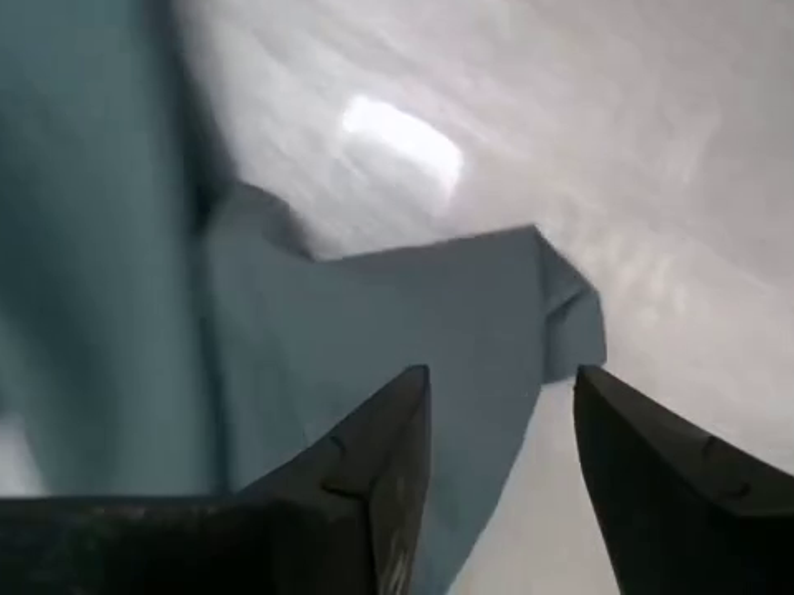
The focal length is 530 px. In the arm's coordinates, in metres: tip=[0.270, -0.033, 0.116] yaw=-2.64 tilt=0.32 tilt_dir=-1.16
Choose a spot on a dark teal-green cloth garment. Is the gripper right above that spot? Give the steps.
Dark teal-green cloth garment: pixel (138, 319)
Going straight down, the gripper lands at: (465, 330)
Error right in the picture ≈ -0.136 m
Error up in the picture ≈ 0.005 m
Picture right, in the arm's axes = (cos(yaw), sin(yaw)) = (cos(-2.64), sin(-2.64)) = (-0.877, -0.481)
Picture up, in the arm's axes = (-sin(yaw), cos(yaw)) = (0.481, -0.877)
Move = error right × picture right + error up × picture up = -0.136 × (-0.877, -0.481) + 0.005 × (0.481, -0.877) = (0.122, 0.061) m
Goal = tip + move = (0.270, -0.033) + (0.122, 0.061) = (0.392, 0.028) m
Length of the move = √(0.122² + 0.061²) = 0.136 m
Lined up (within 0.02 m)? 0.136 ≥ 0.02, so no
